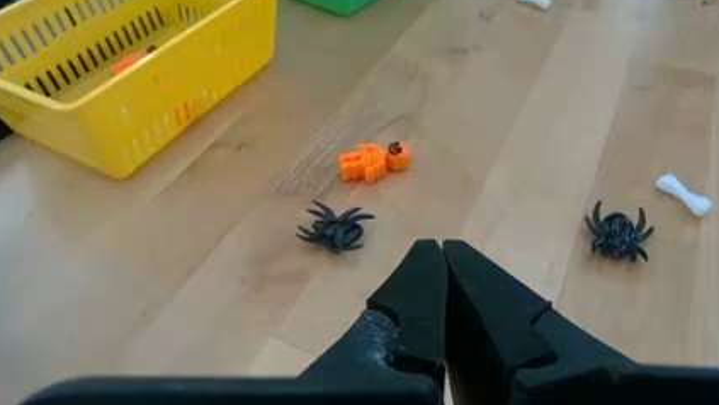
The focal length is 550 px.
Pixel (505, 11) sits 37.0 centimetres from the camera.
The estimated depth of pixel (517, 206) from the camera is 24.6 centimetres.
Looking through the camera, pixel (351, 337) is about 6.8 centimetres away.
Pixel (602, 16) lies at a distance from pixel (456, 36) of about 10.1 centimetres.
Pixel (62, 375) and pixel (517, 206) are 19.3 centimetres apart.
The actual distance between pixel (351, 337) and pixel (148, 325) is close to 17.3 centimetres.
